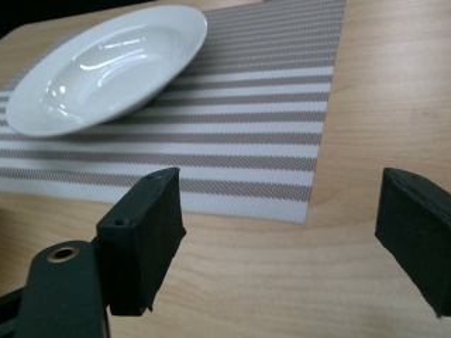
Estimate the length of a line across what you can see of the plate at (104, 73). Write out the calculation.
Actual size ≈ 20.3 cm
Edge pixels: (8, 124), (205, 19)
Size in the image = √((205 - 8)² + (124 - 19)²) = 223 px
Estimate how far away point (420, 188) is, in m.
0.081
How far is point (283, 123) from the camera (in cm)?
23.1
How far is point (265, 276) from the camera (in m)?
0.162
